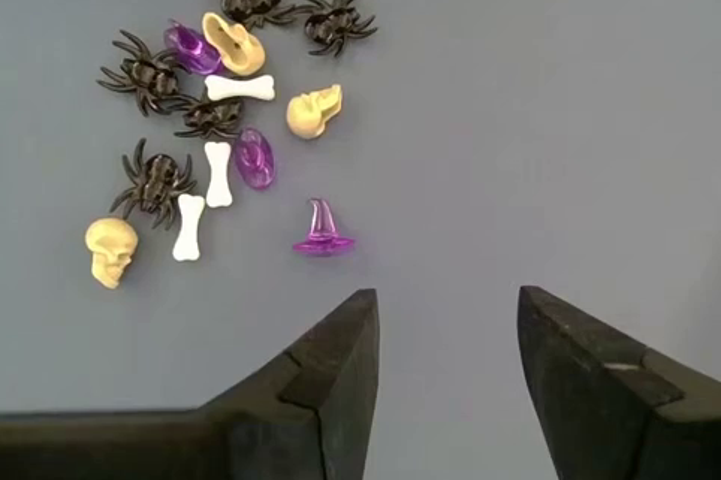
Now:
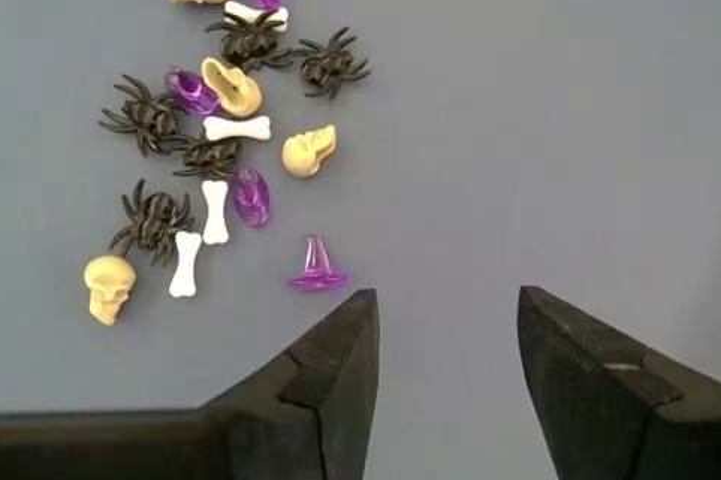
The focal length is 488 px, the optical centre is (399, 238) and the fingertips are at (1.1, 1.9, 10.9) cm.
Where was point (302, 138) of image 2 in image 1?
[307, 98]
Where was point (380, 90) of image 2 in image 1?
[388, 48]
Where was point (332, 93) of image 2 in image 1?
[338, 51]
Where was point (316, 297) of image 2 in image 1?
[322, 261]
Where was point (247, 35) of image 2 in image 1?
out of view
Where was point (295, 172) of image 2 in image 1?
[300, 133]
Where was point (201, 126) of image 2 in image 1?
[202, 85]
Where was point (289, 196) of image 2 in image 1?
[294, 158]
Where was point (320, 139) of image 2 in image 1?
[326, 99]
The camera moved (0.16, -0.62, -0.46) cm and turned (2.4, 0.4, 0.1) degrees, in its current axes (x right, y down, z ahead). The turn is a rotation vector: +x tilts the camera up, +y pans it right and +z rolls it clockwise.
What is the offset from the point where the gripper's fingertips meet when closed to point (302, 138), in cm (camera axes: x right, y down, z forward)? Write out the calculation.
Same point in image 1: (307, 98)
Lens distortion: small
Corrected for the turn = (307, 98) rotated by (-2.4, -0.4, -0.1) degrees = (304, 120)
Shift in y = 120 - 138 = -18 px
Pixels from centre = 120 - 238 = -118 px
Depth = (focal length * move down - pixels from centre * move ahead) / shift = (488 * (-0.62) - (-118) * (-0.46)) / (-18) = (-302.56 - 54.28) / (-18) = -356.84 / (-18) = 19.8 cm
Right of the camera = (x - centre x) * depth / focal length = (302 - 399) * 19.8 / 488 = -3.9 cm
Down from the camera = (y - centre y) * depth / focal length = (138 - 238) * 19.8 / 488 = -4.1 cm
From the fingertips = (right, down, depth) - fingertips = (-3.9, -4.1, 19.8) - (1.1, 1.9, 10.9) = (-5.0, -6.0, 8.9) cm
Would the fingertips close on that exact spot? no
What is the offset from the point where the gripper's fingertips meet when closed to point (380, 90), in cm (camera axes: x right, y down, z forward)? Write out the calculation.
Same point in image 1: (388, 48)
Lens distortion: small
Corrected for the turn = (388, 48) rotated by (-2.4, -0.4, -0.1) degrees = (384, 71)
Shift in y = 71 - 90 = -19 px
Pixels from centre = 71 - 238 = -167 px
Depth = (focal length * move down - pixels from centre * move ahead) / shift = (488 * (-0.62) - (-167) * (-0.46)) / (-19) = (-302.56 - 76.82) / (-19) = -379.38 / (-19) = 20.0 cm
Right of the camera = (x - centre x) * depth / focal length = (380 - 399) * 20.0 / 488 = -0.8 cm
Down from the camera = (y - centre y) * depth / focal length = (90 - 238) * 20.0 / 488 = -6.1 cm
From the fingertips = (right, down, depth) - fingertips = (-0.8, -6.1, 20.0) - (1.1, 1.9, 10.9) = (-1.9, -8.0, 9.1) cm
Would the fingertips close on that exact spot? no
